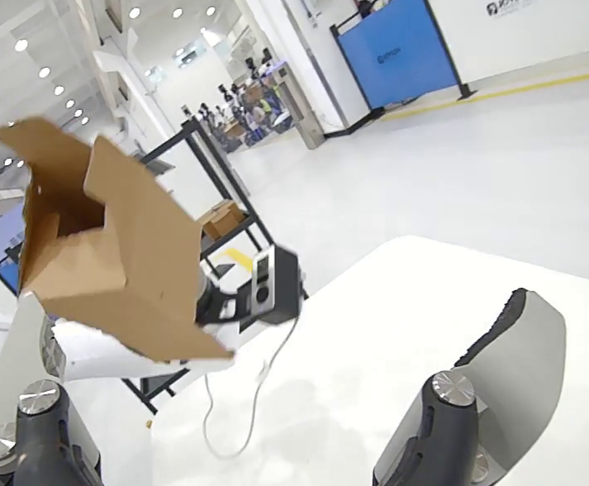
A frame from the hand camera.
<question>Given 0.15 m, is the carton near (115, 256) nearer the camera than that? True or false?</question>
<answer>False</answer>
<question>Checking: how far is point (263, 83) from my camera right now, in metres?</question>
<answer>5.22 m</answer>
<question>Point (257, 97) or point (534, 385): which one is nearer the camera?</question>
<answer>Point (534, 385)</answer>
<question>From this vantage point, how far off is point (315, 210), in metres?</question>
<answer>3.34 m</answer>
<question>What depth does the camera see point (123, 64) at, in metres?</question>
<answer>5.16 m</answer>
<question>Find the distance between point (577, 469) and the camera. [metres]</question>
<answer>0.31 m</answer>
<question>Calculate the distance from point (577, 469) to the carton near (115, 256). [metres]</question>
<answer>0.38 m</answer>
